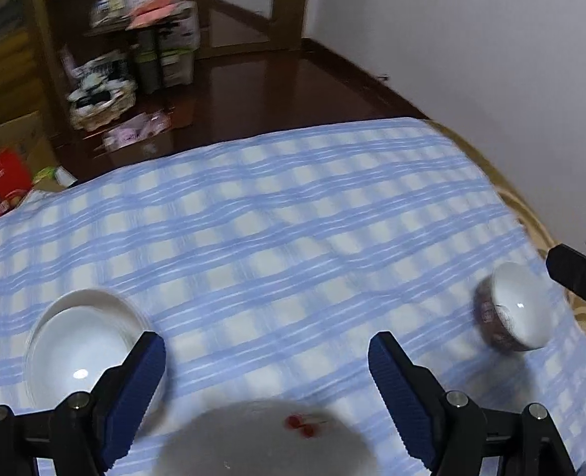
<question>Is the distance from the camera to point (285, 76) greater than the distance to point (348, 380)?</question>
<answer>Yes.</answer>
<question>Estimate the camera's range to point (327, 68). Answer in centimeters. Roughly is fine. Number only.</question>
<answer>182</answer>
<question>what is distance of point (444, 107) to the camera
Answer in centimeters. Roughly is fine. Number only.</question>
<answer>125</answer>
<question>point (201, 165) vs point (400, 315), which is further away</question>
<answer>point (201, 165)</answer>
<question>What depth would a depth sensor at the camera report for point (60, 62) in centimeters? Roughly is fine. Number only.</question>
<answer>81</answer>
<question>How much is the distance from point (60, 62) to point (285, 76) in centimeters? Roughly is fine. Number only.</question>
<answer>123</answer>
